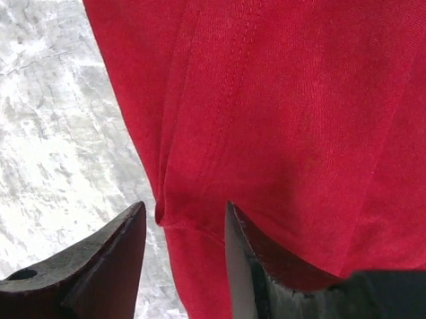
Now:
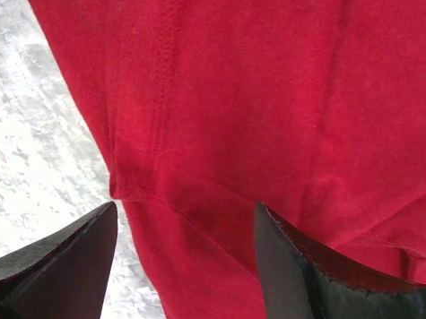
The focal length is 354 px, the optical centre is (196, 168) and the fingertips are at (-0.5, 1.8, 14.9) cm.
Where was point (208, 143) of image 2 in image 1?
[260, 178]
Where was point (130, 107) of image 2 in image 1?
[186, 139]
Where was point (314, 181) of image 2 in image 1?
[361, 222]
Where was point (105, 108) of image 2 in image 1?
[158, 136]
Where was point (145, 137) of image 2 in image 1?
[196, 167]
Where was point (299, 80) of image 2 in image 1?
[364, 127]
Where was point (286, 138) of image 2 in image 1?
[343, 180]
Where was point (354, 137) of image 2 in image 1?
[404, 181]
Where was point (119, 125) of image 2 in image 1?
[172, 154]
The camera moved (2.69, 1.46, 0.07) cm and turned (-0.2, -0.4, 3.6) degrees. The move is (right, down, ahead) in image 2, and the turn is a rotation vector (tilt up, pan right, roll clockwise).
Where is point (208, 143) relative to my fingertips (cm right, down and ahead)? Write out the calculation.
In image 1: (260, 178)
Lens distortion: small
Without the rotation = (260, 178) rotated by (0.2, 0.4, -3.6) degrees = (263, 173)
Disparity in x = 263 - 208 = 55 px
Pixels from centre = 263 - 196 = 67 px
Depth = (focal length * move right - pixels from centre * move ahead) / disparity = (354 * 2.69 - 67 * 0.07) / 55 = (952.26 - 4.69) / 55 = 947.57 / 55 = 17.2 cm
Right of the camera = (x - centre x) * depth / focal length = (208 - 196) * 17.2 / 354 = 0.6 cm
Down from the camera = (y - centre y) * depth / focal length = (143 - 168) * 17.2 / 354 = -1.2 cm
Offset = (right, down, depth) - fingertips = (0.6, -1.2, 17.2) - (-0.5, 1.8, 14.9) = (1.1, -3.0, 2.3) cm
Between the fingers? no
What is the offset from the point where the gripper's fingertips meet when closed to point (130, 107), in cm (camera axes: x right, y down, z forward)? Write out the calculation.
In image 1: (186, 139)
Lens distortion: small
Without the rotation = (186, 139) rotated by (0.2, 0.4, -3.6) degrees = (187, 138)
Disparity in x = 187 - 130 = 57 px
Pixels from centre = 187 - 196 = -9 px
Depth = (focal length * move right - pixels from centre * move ahead) / disparity = (354 * 2.69 - (-9) * 0.07) / 57 = (952.26 - (-0.63)) / 57 = 952.89 / 57 = 16.7 cm
Right of the camera = (x - centre x) * depth / focal length = (130 - 196) * 16.7 / 354 = -3.1 cm
Down from the camera = (y - centre y) * depth / focal length = (107 - 168) * 16.7 / 354 = -2.9 cm
Offset = (right, down, depth) - fingertips = (-3.1, -2.9, 16.7) - (-0.5, 1.8, 14.9) = (-2.6, -4.7, 1.8) cm
Between the fingers? no
